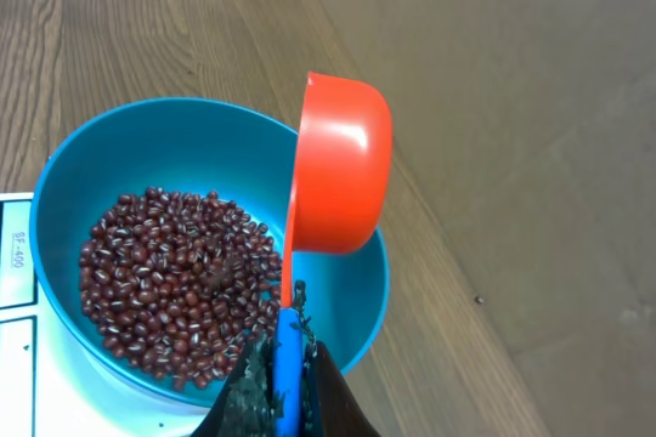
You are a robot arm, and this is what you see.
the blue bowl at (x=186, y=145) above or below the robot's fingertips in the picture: above
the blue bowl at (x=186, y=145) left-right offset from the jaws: left: 6.9 cm
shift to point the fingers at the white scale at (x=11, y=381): left: 13.2 cm, down: 7.3 cm
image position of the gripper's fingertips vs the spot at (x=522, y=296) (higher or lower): lower
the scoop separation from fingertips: 6.5 cm
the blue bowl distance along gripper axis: 16.4 cm
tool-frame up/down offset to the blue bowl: up: 1.1 cm
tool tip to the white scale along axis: 6.0 cm
